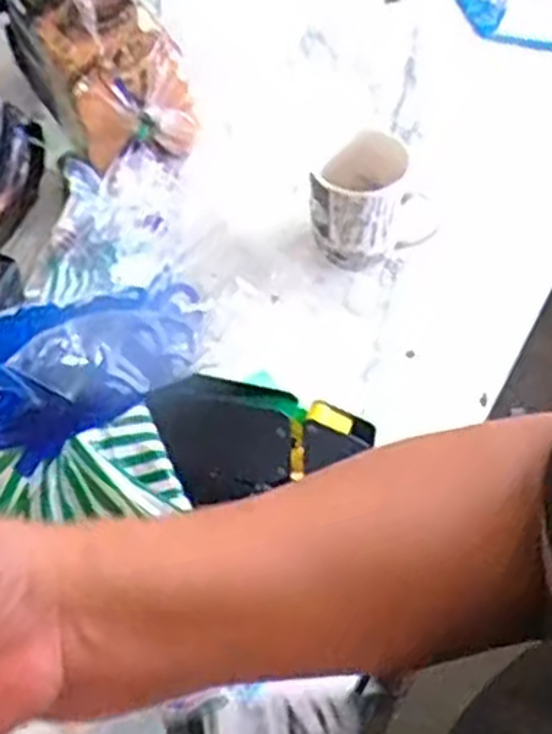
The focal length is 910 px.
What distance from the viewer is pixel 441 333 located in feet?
2.534

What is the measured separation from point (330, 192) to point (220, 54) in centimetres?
41.3

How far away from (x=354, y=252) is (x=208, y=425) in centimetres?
27.7

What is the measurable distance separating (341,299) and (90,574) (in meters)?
0.581

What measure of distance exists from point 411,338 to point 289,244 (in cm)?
15.0

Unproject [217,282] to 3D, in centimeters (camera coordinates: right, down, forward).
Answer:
(-5.3, -7.4, 84.6)

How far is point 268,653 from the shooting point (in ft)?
0.982

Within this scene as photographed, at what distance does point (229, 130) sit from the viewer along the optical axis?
1059 mm

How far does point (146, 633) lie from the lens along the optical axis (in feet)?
0.879

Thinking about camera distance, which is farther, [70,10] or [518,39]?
[518,39]

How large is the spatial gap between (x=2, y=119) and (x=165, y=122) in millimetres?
146

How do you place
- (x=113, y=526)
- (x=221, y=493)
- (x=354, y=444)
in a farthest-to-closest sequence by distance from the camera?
(x=221, y=493), (x=354, y=444), (x=113, y=526)

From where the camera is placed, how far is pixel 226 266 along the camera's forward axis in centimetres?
85.4

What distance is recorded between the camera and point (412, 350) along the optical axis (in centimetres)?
78.0

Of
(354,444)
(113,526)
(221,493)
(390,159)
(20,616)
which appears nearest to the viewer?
(20,616)

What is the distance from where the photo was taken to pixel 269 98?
1087 mm

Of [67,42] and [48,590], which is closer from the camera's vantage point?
[48,590]

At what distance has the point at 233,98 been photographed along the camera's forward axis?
1086 millimetres

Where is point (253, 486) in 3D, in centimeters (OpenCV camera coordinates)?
(-1.6, 8.4, 63.8)

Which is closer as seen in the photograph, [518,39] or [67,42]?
[67,42]

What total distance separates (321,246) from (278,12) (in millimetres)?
428

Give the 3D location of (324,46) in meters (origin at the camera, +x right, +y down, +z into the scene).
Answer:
(0.055, -0.359, 1.106)

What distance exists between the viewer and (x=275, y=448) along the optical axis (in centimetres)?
60.6
